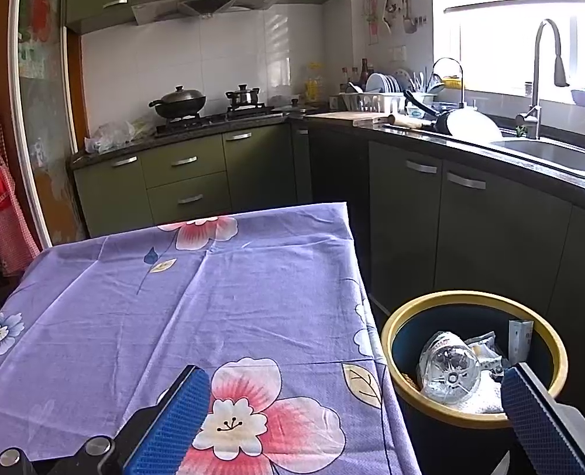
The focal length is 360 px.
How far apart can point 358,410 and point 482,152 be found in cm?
71.6

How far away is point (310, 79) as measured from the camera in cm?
237.7

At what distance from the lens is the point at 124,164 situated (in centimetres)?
179.9

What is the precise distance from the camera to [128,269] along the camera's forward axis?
557 mm

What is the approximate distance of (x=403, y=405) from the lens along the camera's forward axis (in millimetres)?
335

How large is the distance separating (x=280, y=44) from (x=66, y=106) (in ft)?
4.850

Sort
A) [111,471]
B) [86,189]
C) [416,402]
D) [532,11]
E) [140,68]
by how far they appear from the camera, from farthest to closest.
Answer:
[140,68] > [86,189] > [532,11] > [416,402] > [111,471]

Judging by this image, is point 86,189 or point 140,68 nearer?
point 86,189

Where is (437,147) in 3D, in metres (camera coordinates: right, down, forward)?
(0.376, -0.246, 0.882)

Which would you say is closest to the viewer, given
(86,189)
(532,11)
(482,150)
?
(482,150)

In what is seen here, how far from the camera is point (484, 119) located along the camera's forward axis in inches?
41.70

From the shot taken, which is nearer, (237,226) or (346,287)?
(346,287)

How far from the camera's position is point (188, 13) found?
6.472 ft

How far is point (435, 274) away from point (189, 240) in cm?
74.1

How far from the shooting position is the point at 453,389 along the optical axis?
1.037 feet

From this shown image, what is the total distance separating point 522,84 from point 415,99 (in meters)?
0.492

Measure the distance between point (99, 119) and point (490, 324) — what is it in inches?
97.53

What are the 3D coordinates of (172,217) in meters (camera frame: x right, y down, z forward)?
(-0.692, -0.124, 1.993)

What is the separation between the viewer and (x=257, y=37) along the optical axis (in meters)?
2.247

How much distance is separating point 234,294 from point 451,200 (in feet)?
2.206

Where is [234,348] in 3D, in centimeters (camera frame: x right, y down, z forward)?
(-6.2, 11.2, 35.6)

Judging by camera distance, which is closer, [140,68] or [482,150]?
[482,150]

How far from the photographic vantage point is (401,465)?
20.8cm
